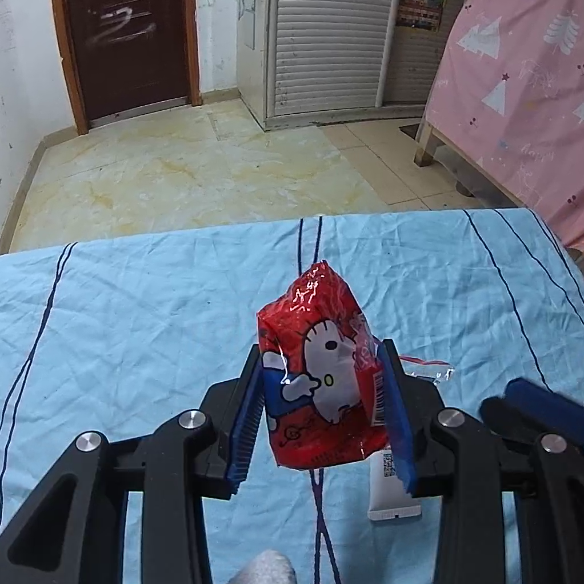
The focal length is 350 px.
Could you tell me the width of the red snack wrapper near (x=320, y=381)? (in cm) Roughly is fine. 4
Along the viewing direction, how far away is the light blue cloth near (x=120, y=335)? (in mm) 205
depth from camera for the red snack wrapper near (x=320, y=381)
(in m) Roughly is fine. 0.10
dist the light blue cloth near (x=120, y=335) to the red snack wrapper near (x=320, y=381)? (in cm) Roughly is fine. 17
